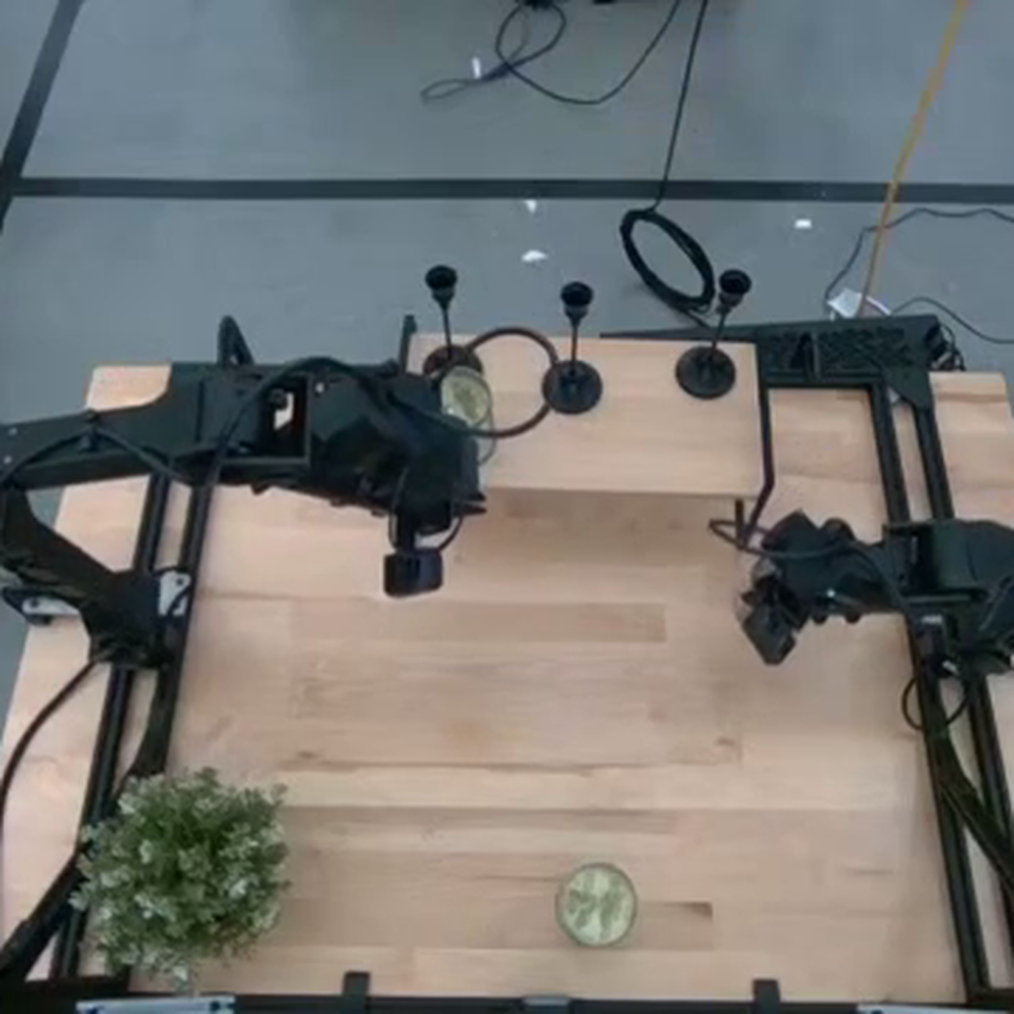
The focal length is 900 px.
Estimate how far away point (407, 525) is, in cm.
73.0
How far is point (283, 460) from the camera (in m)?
0.61
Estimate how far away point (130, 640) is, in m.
0.91
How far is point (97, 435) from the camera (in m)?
0.62
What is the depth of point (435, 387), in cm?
74.7
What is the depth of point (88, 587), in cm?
83.7
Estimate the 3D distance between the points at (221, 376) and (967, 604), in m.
0.63
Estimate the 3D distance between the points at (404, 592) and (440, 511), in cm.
7.4
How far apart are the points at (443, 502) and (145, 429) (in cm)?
23.6
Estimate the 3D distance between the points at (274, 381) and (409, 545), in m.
0.17
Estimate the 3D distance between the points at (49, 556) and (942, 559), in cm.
77.1
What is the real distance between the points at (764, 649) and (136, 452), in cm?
58.0
